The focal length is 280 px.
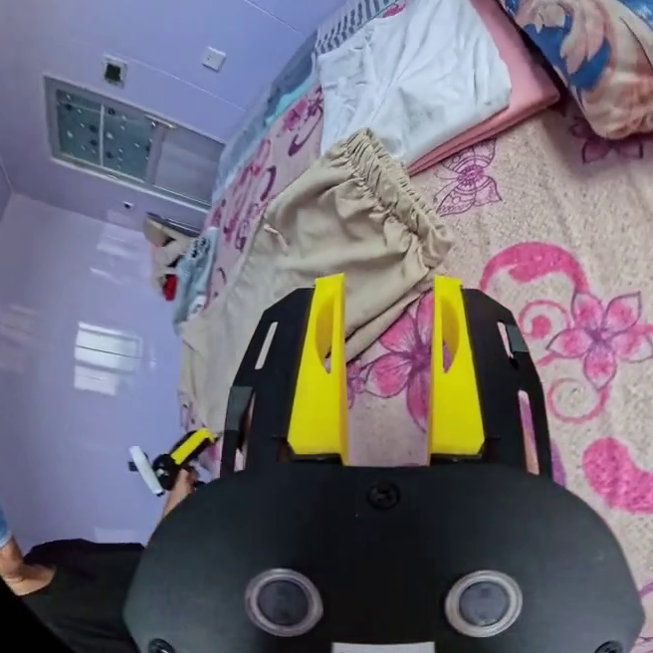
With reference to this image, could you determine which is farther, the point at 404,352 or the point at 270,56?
the point at 270,56

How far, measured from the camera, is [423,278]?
0.756 feet

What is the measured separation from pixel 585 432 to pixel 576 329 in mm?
67

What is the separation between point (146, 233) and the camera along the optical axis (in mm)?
2474

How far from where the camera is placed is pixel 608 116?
73mm

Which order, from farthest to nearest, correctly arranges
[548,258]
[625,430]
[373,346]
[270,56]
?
[270,56] > [373,346] > [548,258] > [625,430]

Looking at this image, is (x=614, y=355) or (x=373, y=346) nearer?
(x=614, y=355)

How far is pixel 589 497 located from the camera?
108mm

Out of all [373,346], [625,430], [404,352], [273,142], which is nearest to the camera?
[625,430]

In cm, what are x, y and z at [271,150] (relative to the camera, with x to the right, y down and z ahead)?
(-17.4, -46.7, 67.6)

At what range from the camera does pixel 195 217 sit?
2290mm

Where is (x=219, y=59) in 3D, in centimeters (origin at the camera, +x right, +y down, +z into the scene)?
(-59.8, -118.9, 90.5)

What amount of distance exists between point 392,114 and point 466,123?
0.083 m

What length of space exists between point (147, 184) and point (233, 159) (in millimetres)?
1291

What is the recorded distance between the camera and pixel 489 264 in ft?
0.617

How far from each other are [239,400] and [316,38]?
1.239 m

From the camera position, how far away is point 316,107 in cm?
51.9

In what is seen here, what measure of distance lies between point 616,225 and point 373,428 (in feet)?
0.876

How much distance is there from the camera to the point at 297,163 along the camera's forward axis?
0.517 meters

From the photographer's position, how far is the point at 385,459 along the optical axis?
0.251 m

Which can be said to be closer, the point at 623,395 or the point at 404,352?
the point at 623,395

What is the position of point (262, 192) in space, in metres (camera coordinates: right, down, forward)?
(-0.173, -0.324, 0.650)

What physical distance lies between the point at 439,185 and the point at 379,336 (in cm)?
16.3
